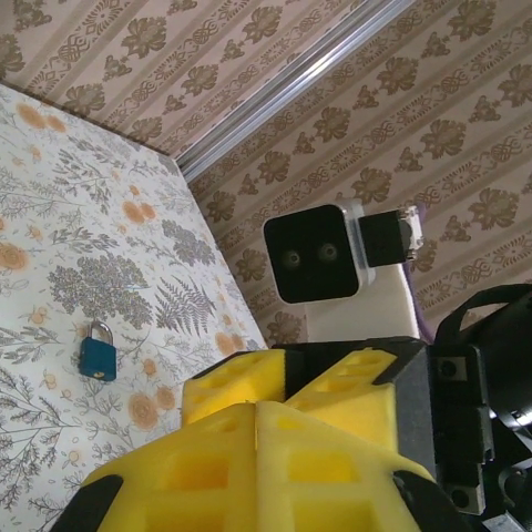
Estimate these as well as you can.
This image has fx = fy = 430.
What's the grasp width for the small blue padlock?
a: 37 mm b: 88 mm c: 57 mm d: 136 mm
a

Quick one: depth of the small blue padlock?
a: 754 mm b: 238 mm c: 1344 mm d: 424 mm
d

